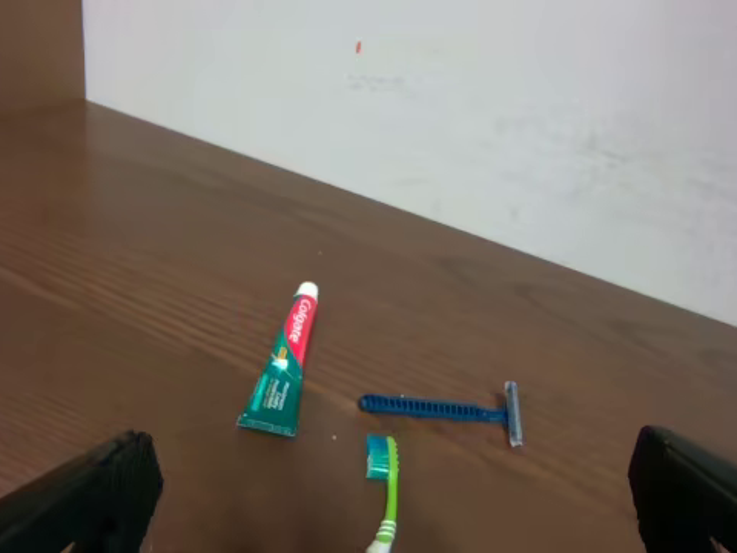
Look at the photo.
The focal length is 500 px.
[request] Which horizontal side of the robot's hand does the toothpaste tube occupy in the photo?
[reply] Left
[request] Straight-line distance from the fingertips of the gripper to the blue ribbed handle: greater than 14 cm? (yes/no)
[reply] Yes
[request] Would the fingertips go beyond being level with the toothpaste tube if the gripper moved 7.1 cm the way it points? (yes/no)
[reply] No
